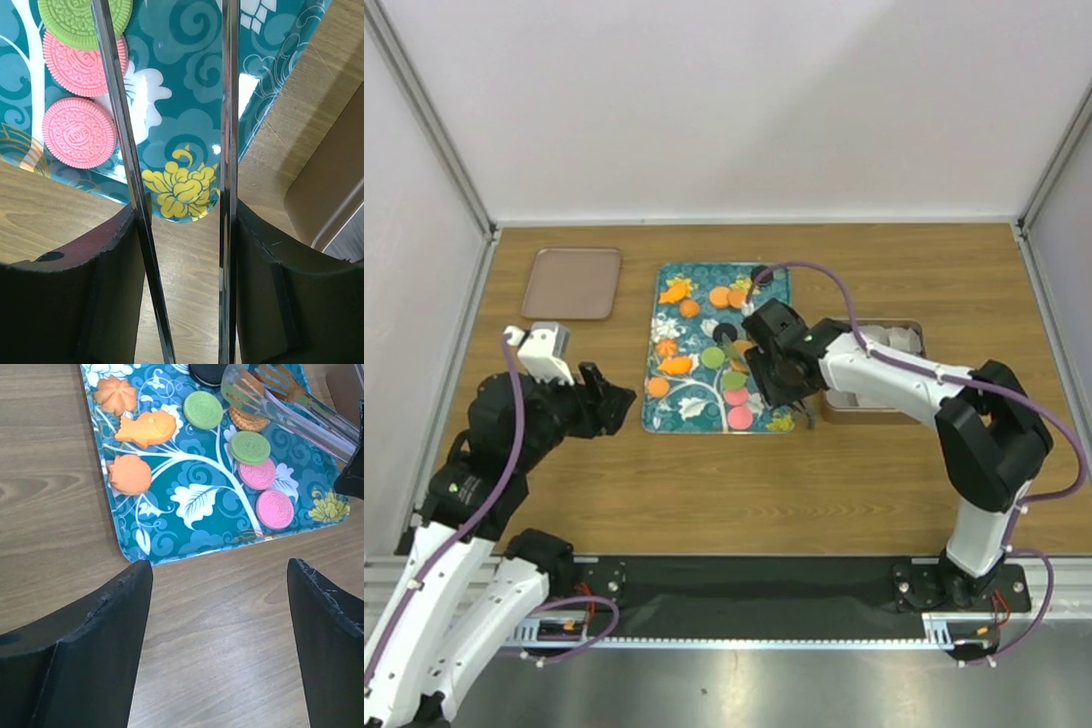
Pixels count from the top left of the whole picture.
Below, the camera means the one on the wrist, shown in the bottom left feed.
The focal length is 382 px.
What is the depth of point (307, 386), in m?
0.471
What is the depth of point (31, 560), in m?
0.320
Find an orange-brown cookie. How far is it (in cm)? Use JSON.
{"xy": [247, 420], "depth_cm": 42.3}
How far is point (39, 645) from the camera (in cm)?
6.9
